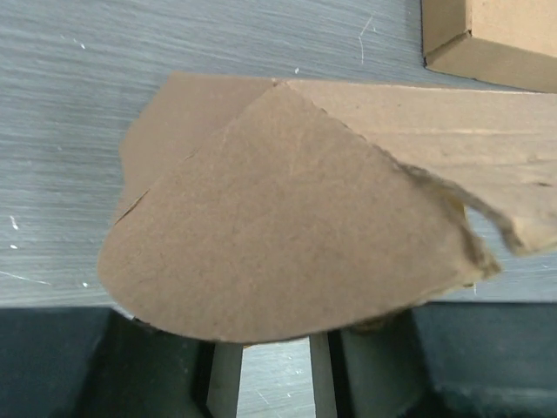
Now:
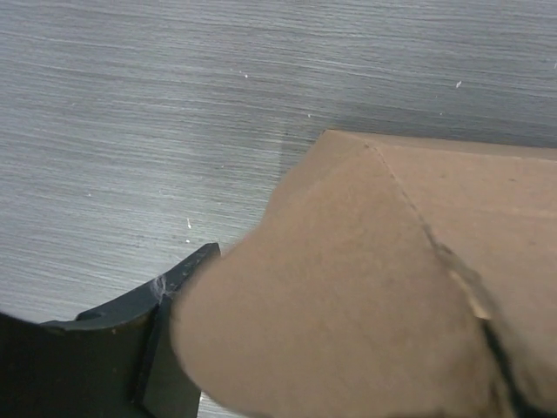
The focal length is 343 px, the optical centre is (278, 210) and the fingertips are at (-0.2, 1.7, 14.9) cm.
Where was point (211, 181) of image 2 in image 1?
[44, 167]
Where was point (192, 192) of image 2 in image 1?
[17, 182]
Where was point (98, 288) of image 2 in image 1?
out of view
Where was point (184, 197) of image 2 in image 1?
[4, 189]
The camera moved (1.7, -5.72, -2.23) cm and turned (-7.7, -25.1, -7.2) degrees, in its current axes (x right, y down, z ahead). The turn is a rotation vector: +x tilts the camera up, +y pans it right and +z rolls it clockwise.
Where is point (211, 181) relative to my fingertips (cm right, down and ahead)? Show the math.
Match in image 1: (44, 167)
Lens distortion: small
Corrected for the turn = (44, 167) rotated by (7.7, 25.1, 7.2) degrees = (227, 113)
Disparity in y = 113 - 181 = -68 px
Pixels from centre = 113 - 210 = -97 px
Depth = (focal length * move down - pixels from centre * move ahead) / disparity = (343 * (-5.72) - (-97) * (-2.23)) / (-68) = (-1961.96 - 216.31) / (-68) = -2178.27 / (-68) = 32.0 cm
Right of the camera = (x - centre x) * depth / focal length = (211 - 278) * 32.0 / 343 = -6.3 cm
Down from the camera = (y - centre y) * depth / focal length = (181 - 210) * 32.0 / 343 = -2.7 cm
From the fingertips = (right, down, depth) - fingertips = (-6.3, -2.7, 32.0) - (-0.2, 1.7, 14.9) = (-6.1, -4.4, 17.1) cm
Would closing now pinch that exact spot? no
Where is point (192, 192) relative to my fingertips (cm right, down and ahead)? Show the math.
Match in image 1: (17, 182)
Lens distortion: small
Corrected for the turn = (17, 182) rotated by (7.7, 25.1, 7.2) degrees = (208, 125)
Disparity in y = 125 - 192 = -67 px
Pixels from centre = 125 - 210 = -85 px
Depth = (focal length * move down - pixels from centre * move ahead) / disparity = (343 * (-5.72) - (-85) * (-2.23)) / (-67) = (-1961.96 - 189.55) / (-67) = -2151.51 / (-67) = 32.1 cm
Right of the camera = (x - centre x) * depth / focal length = (192 - 278) * 32.1 / 343 = -8.0 cm
Down from the camera = (y - centre y) * depth / focal length = (192 - 210) * 32.1 / 343 = -1.7 cm
From the fingertips = (right, down, depth) - fingertips = (-8.0, -1.7, 32.1) - (-0.2, 1.7, 14.9) = (-7.8, -3.4, 17.2) cm
Would closing now pinch that exact spot? no
